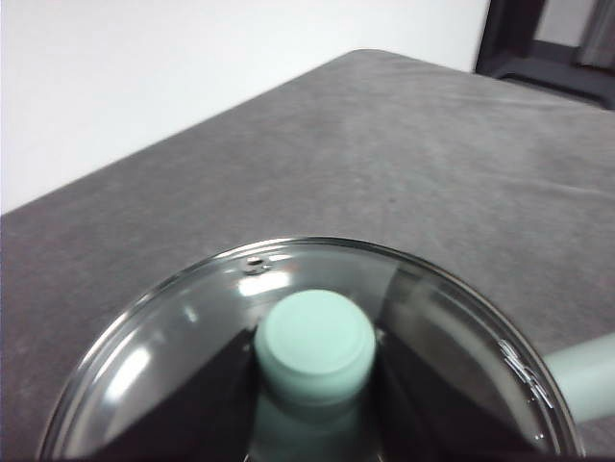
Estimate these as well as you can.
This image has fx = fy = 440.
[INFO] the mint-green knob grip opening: 28 mm
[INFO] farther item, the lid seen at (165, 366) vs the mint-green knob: the lid
